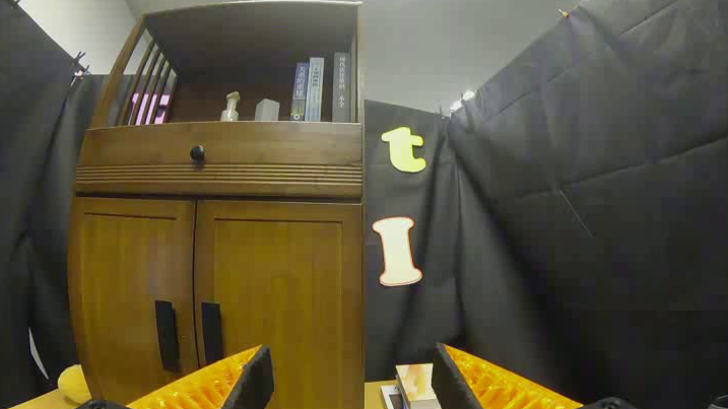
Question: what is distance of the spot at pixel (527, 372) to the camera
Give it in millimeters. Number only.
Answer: 798

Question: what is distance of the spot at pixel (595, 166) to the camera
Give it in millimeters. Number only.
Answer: 673

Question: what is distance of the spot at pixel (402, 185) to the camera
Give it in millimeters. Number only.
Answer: 1383

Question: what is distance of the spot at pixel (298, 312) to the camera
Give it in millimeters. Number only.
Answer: 498

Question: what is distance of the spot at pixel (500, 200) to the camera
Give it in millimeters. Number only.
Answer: 1079

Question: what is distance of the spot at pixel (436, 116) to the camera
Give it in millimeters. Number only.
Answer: 1573

